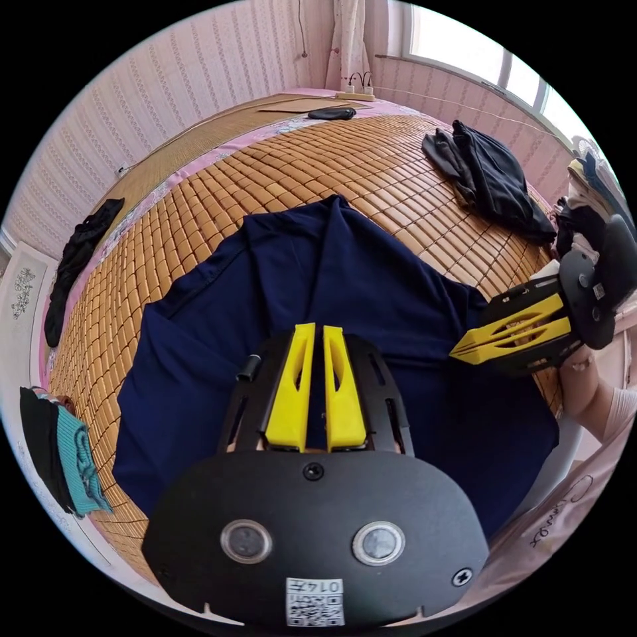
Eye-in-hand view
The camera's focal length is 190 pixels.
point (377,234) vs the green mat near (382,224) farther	Green mat not visible.
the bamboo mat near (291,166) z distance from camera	27.2 centimeters.
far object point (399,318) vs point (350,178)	Point (350,178).
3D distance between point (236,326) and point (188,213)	26.2 centimeters.
